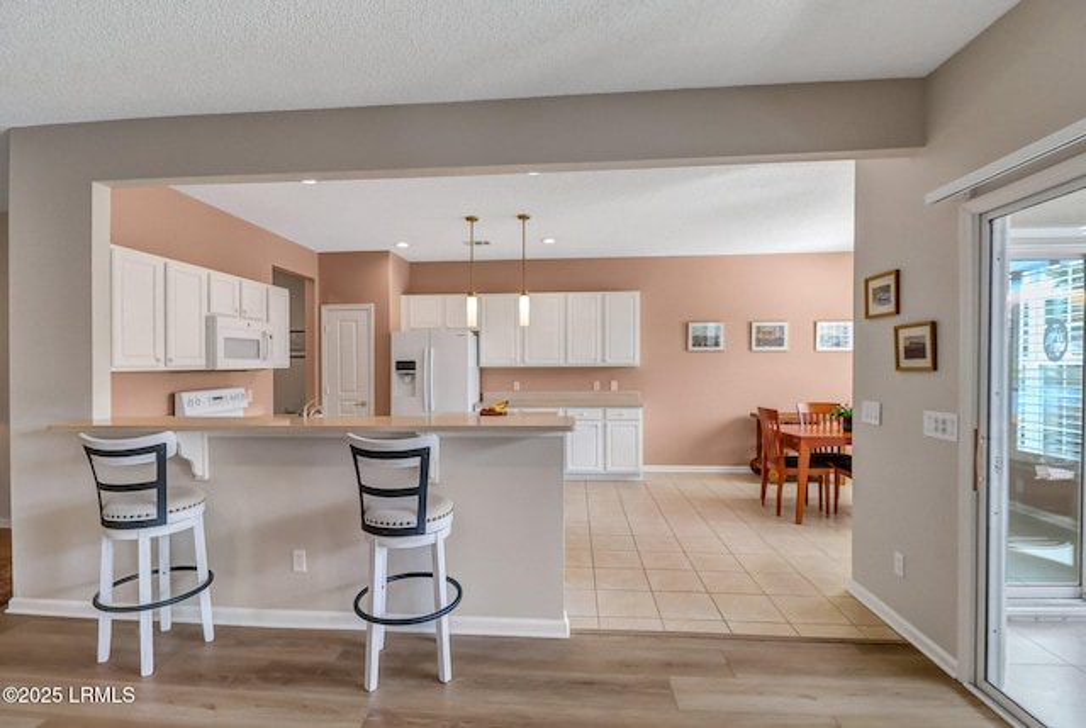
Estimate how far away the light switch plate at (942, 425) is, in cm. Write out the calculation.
Edges: (922, 425), (957, 425)
True size ≈ 15.9 cm
Apparent size = 957 - 922 = 35 px
Focal length ≈ 470 px
Depth = focal length × true size / apparent size = 470 × 15.9 / 35 = 213.5 cm
